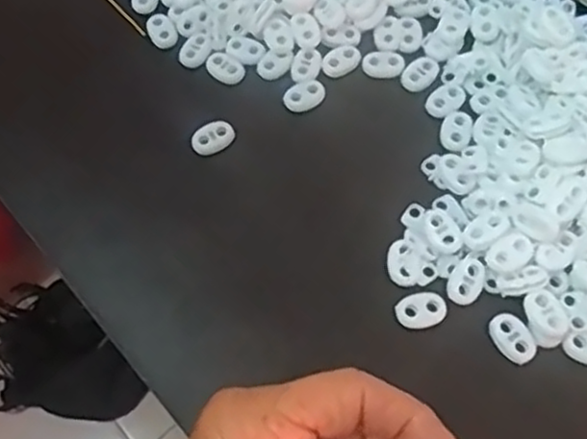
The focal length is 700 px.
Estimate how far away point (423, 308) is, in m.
0.32
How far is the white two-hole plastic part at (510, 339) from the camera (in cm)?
31.1
